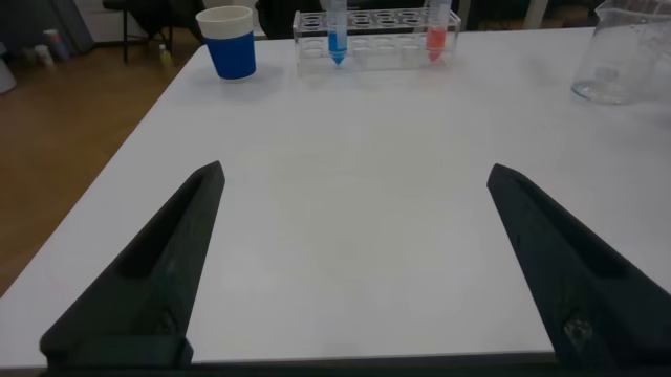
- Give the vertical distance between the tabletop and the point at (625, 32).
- 85mm
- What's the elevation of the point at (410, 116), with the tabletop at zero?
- 0mm
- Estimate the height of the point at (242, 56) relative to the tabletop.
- 39mm
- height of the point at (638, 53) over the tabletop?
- 66mm
